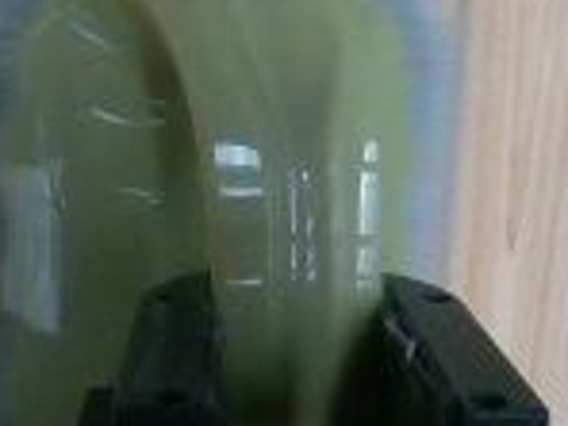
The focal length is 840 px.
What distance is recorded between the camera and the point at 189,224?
108mm

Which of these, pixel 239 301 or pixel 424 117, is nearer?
pixel 239 301

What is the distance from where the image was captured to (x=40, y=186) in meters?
0.115

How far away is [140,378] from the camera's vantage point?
0.078 meters

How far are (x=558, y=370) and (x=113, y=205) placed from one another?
19.7 cm

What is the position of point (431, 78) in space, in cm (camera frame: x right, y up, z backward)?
(3.6, 3.2, -21.4)

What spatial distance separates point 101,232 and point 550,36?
0.543ft

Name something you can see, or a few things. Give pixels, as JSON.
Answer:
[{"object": "pale green glossy dish", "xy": [201, 193]}]

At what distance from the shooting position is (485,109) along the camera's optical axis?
0.228 m

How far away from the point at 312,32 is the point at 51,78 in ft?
0.122

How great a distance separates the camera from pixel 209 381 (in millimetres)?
79

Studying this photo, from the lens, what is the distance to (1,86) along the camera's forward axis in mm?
147

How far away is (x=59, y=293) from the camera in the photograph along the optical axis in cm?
11.9

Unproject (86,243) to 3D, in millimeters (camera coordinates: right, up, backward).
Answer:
(-28, -4, -115)

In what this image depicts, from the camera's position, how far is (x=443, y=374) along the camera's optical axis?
0.269 feet

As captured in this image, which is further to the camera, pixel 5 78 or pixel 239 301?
pixel 5 78

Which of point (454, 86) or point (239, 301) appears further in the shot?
point (454, 86)

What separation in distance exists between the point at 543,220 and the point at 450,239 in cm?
3.9
